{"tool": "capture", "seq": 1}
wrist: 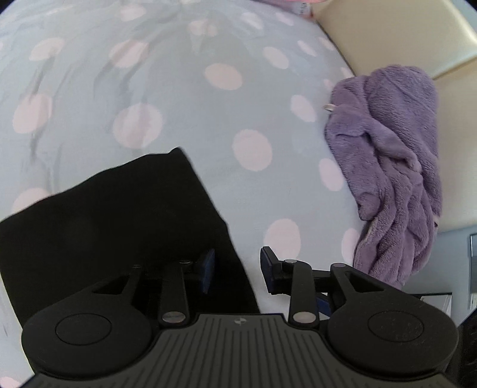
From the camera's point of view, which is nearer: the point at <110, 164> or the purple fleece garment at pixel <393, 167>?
point at <110, 164>

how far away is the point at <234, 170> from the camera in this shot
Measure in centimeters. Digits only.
30.0

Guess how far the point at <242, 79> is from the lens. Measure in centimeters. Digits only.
35.5

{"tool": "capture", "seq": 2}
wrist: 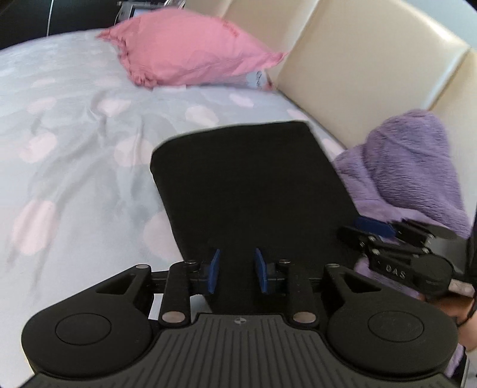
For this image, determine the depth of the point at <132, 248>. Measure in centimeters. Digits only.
20.7

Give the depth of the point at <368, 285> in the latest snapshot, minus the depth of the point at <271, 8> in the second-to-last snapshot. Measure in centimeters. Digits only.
-44.3

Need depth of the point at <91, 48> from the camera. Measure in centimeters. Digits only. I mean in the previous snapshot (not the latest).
23.1

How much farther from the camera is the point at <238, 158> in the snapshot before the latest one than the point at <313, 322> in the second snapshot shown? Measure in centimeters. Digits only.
25.3

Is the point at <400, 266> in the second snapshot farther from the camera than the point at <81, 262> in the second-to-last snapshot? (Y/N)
N

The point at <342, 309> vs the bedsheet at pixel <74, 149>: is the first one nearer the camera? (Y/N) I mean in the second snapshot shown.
Y

